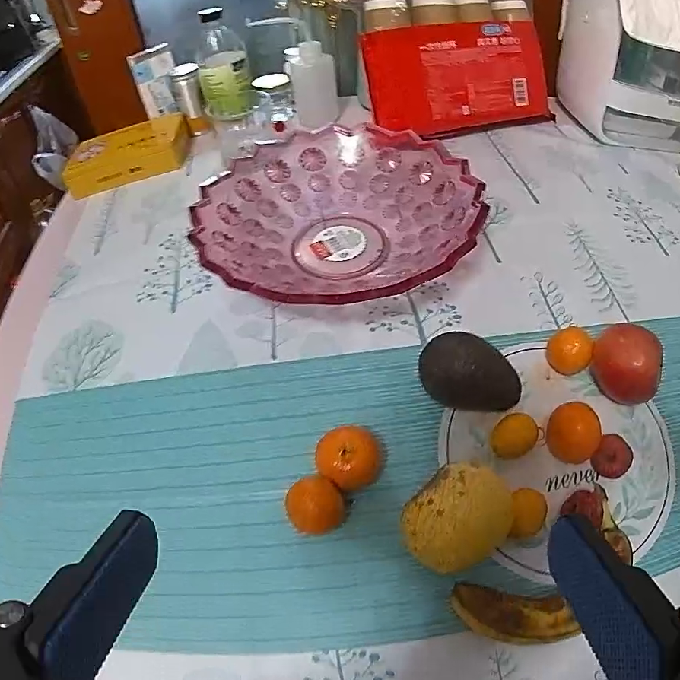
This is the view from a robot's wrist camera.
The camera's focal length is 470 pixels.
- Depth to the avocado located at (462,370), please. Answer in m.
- 0.32 m or so.
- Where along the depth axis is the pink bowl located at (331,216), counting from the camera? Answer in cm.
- Looks like 47 cm.
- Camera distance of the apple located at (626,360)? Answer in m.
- 0.31 m.
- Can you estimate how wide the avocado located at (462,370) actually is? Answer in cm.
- Around 5 cm across.
